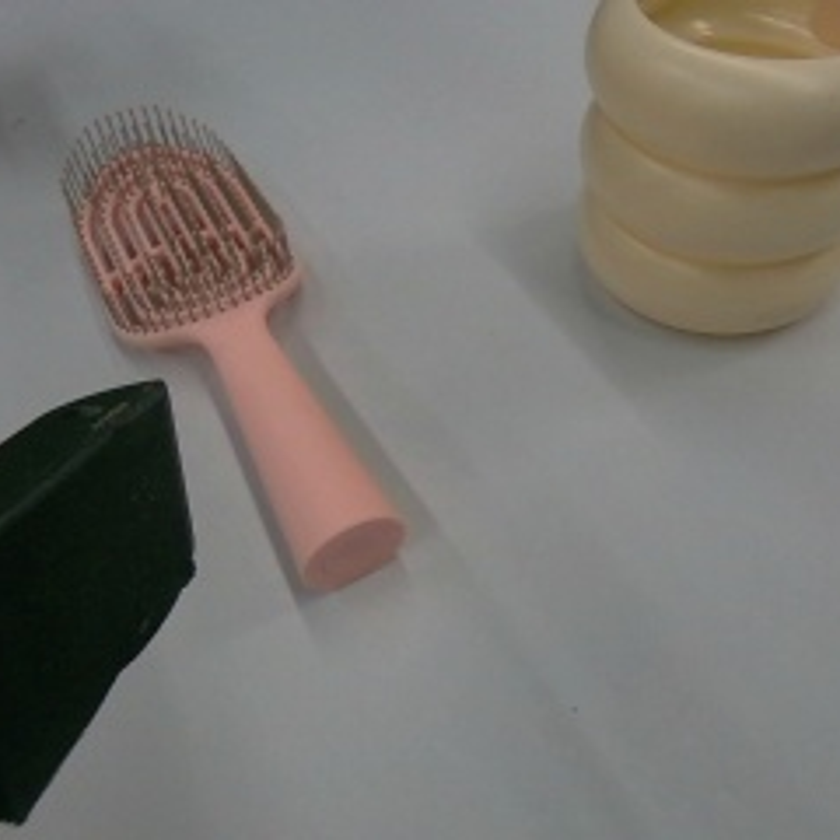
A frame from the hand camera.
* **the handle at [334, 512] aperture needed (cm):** 2.4
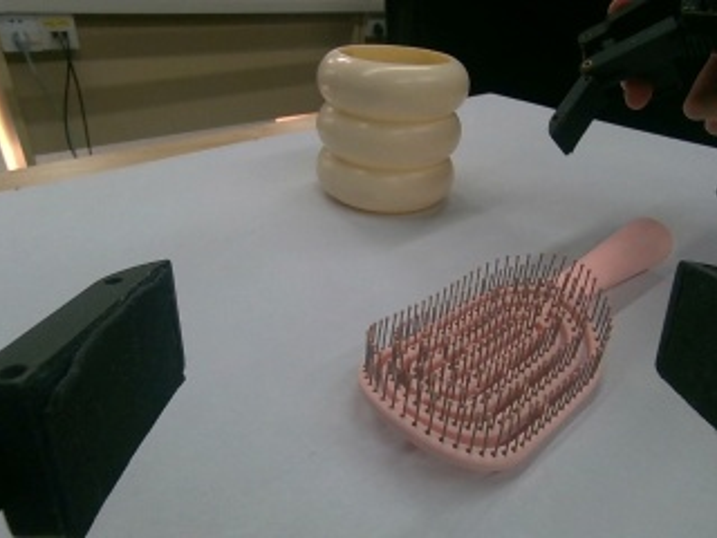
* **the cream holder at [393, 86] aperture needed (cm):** 9.6
